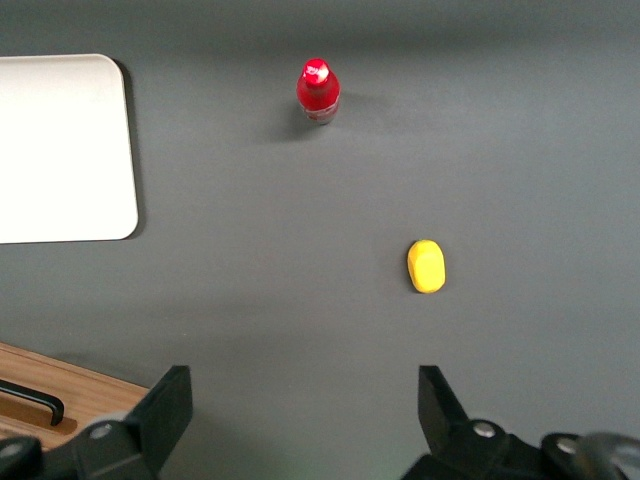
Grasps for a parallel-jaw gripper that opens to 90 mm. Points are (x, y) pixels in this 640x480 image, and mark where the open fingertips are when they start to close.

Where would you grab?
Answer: [[400, 267], [446, 262]]

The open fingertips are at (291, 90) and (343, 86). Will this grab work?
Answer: Yes

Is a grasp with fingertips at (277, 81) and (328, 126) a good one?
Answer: No

